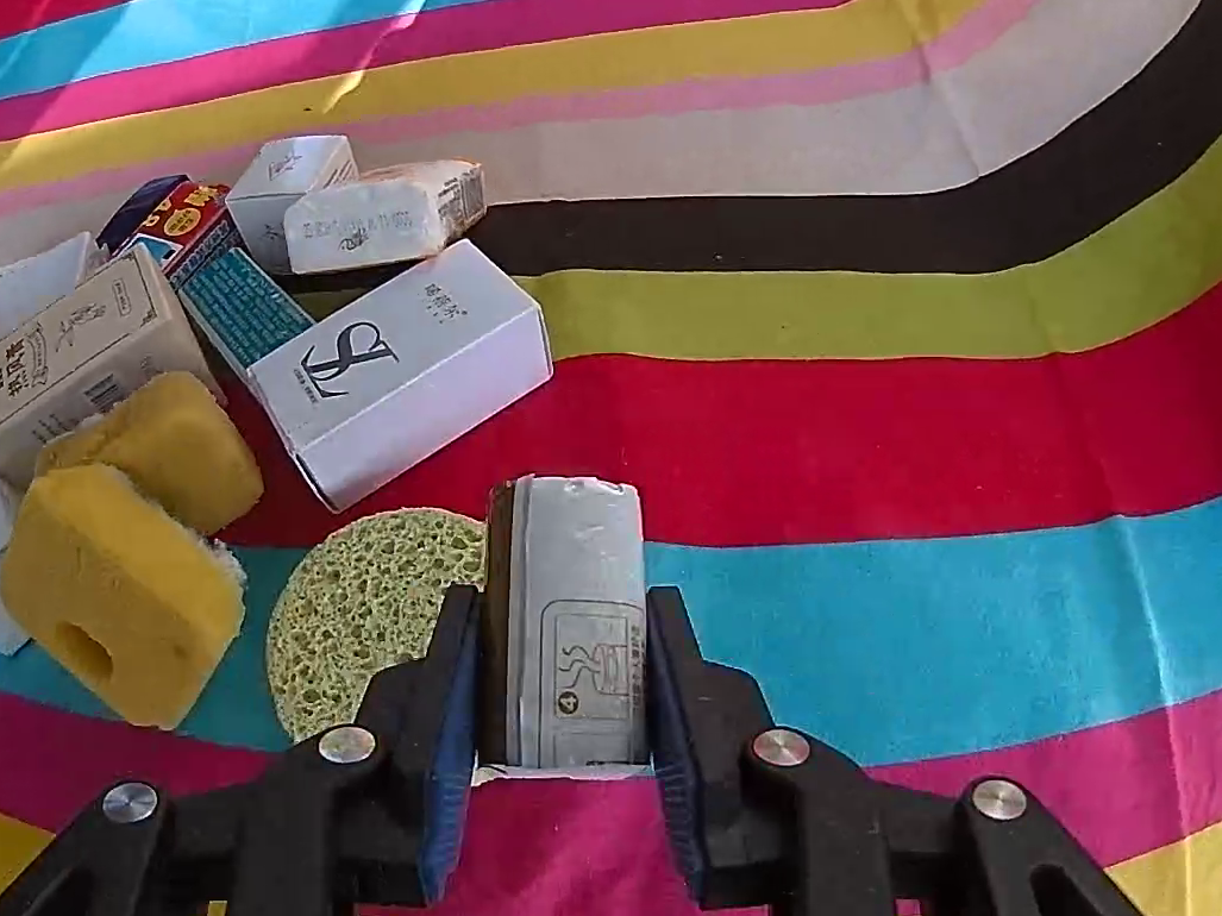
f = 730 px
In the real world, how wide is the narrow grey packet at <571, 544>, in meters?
Best guess: 0.024 m.
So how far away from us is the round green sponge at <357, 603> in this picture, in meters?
About 0.179 m from the camera.
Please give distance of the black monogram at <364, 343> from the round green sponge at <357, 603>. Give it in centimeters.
Estimated: 7.4 cm.
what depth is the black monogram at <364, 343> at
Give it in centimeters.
20.7 cm.
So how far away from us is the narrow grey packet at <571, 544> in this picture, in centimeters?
11.0 cm.
